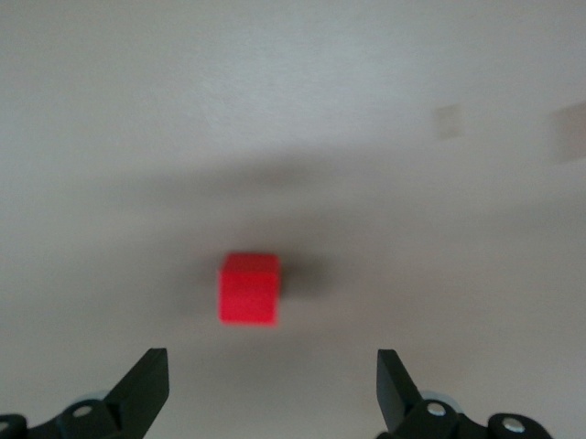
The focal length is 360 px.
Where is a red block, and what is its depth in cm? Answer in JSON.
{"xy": [249, 274], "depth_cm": 30.6}
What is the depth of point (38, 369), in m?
0.377
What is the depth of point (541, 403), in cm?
41.6
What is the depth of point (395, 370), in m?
0.129
